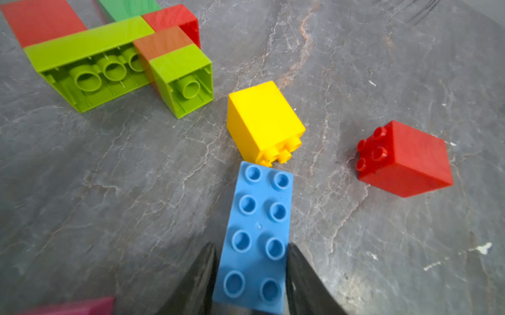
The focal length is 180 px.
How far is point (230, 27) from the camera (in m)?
0.181
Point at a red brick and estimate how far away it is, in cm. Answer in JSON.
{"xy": [407, 160], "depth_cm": 10.8}
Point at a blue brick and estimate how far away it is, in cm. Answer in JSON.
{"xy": [259, 208], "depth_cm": 9.1}
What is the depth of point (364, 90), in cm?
17.6
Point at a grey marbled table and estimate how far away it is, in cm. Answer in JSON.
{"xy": [109, 177], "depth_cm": 10.5}
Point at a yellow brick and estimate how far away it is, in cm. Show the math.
Position in the image: (262, 120)
Edges: (244, 89), (284, 162)
Span in the image = sqrt((284 - 244)^2 + (162 - 89)^2) = 83 px
True span: about 4.9 cm
Distance = focal length * true span / span in the image = 180 * 4.9 / 83 = 10.6 cm
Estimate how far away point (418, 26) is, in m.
0.250
